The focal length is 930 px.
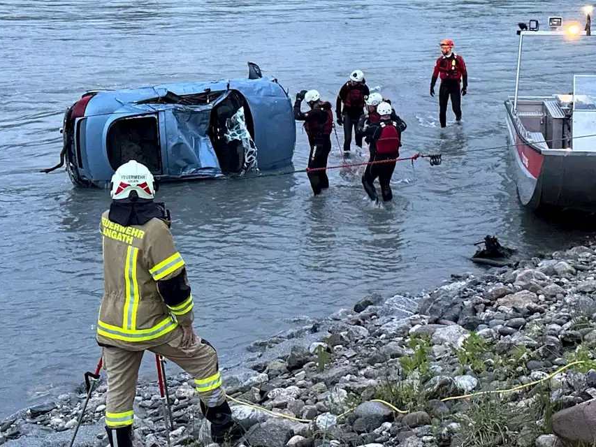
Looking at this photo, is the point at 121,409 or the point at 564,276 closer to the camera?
the point at 121,409

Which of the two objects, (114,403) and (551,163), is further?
(551,163)

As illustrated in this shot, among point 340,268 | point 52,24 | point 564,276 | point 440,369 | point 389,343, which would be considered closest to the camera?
point 440,369

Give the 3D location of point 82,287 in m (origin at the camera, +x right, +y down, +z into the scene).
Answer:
(-2.32, 0.69, 10.16)

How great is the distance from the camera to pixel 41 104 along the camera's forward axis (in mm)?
19981

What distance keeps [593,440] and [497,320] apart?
3199 millimetres

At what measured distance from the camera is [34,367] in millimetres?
8196

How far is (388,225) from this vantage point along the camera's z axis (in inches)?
471

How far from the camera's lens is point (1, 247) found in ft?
38.3

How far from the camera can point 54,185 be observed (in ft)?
46.9

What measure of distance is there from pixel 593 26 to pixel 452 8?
7.27m

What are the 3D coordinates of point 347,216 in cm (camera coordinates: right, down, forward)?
(66, -10, 1237)

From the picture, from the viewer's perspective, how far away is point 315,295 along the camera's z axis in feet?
31.6

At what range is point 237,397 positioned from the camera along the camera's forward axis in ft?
20.2

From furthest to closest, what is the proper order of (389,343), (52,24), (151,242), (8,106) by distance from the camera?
1. (52,24)
2. (8,106)
3. (389,343)
4. (151,242)

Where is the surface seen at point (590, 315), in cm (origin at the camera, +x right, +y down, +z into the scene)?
(211, 66, 664)

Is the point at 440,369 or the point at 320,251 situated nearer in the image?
the point at 440,369

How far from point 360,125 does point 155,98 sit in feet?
9.94

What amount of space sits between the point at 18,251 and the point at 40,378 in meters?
3.89

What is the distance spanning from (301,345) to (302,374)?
954 mm

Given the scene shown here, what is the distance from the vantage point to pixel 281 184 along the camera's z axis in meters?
14.0

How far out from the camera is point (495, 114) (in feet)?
60.8

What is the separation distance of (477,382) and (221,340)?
3684mm
